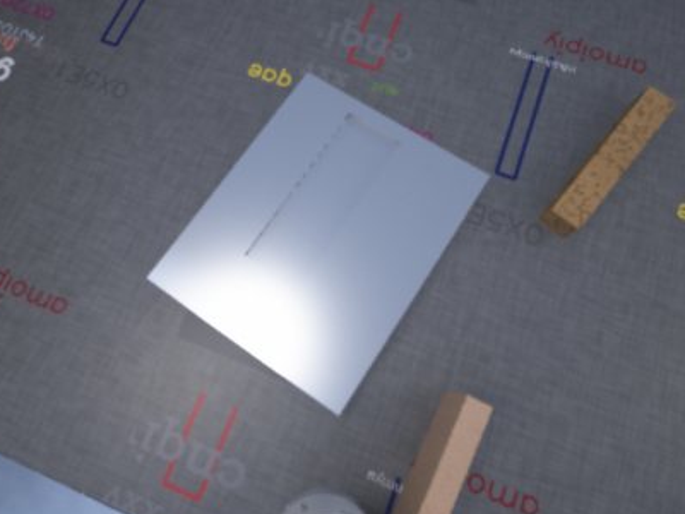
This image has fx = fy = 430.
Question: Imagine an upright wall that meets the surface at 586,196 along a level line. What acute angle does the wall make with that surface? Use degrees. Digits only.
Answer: 90

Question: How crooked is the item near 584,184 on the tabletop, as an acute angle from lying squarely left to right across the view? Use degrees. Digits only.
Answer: 50

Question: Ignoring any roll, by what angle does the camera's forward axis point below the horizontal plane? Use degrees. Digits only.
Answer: 75

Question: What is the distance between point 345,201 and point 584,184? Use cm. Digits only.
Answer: 18.3

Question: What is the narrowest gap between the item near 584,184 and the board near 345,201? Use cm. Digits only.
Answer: 5.0

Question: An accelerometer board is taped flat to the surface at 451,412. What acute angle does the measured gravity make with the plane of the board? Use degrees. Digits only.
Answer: 1

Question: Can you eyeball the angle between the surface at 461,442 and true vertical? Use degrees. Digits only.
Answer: 89

